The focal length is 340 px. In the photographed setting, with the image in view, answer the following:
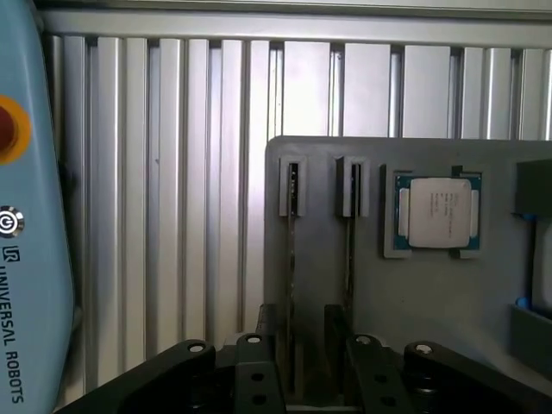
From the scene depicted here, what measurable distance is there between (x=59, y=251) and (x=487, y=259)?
26.2cm

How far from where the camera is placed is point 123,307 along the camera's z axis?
0.742 ft

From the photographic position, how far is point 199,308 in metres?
0.23

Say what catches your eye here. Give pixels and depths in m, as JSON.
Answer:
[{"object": "processor chip", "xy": [440, 211], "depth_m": 0.204}, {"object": "ribbed aluminium table", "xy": [172, 172], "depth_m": 0.225}, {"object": "grey holder plate", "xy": [328, 172], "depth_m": 0.216}, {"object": "teach pendant", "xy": [26, 260], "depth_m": 0.186}]

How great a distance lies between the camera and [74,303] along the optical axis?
199 millimetres

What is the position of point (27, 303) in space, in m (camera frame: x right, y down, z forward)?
(-0.139, 0.052, 0.188)

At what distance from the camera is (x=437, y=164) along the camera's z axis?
217 mm

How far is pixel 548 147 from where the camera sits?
0.717 ft

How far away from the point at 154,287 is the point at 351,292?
13.0 centimetres

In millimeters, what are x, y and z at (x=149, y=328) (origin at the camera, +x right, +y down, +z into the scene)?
(-85, 79, 228)

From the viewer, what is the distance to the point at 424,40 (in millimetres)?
222

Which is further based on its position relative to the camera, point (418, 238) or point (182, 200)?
point (182, 200)

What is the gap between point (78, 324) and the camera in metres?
0.23

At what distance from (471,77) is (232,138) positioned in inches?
6.47

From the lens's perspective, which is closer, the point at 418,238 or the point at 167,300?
the point at 418,238

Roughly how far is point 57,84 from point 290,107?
153 mm

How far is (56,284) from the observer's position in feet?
0.62
